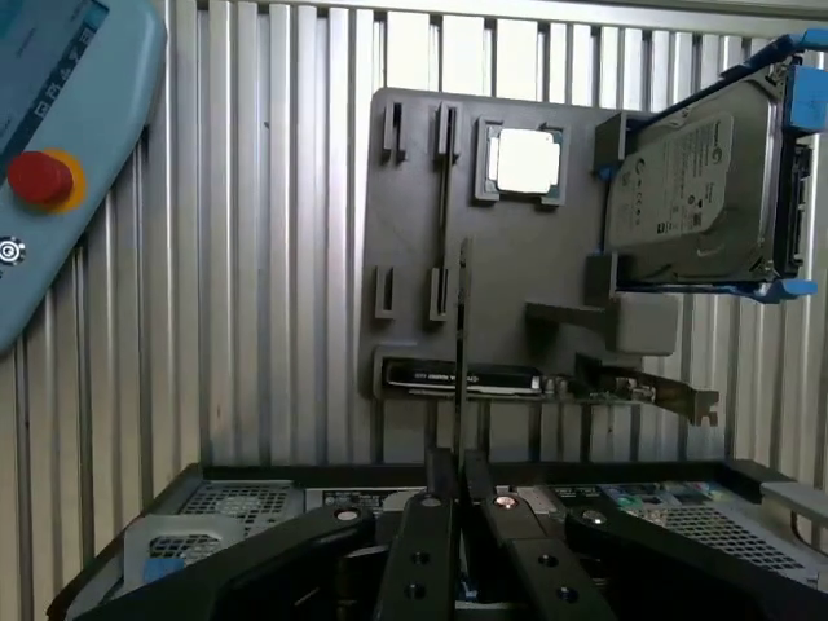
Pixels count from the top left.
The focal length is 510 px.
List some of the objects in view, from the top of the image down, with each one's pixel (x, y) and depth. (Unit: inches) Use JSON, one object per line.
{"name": "silver CPU processor", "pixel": [519, 161], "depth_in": 13.6}
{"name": "hard drive", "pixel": [709, 190], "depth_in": 10.2}

